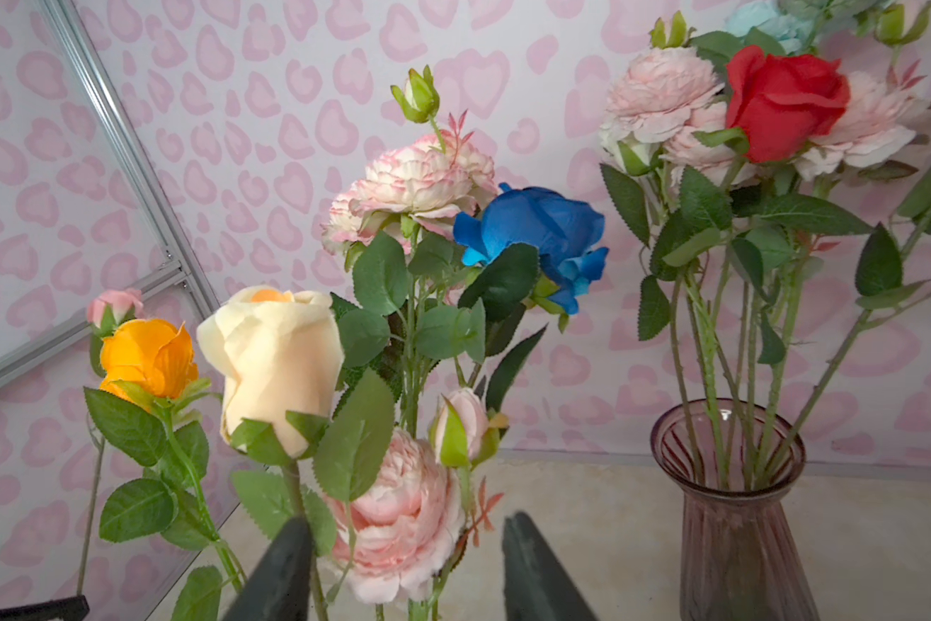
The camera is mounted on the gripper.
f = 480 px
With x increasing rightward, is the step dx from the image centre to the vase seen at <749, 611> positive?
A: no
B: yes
B
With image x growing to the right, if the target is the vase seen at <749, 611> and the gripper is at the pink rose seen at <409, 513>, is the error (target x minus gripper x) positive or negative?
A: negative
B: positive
B
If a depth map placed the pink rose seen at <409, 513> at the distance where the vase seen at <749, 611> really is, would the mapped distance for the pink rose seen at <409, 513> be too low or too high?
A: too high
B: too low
A
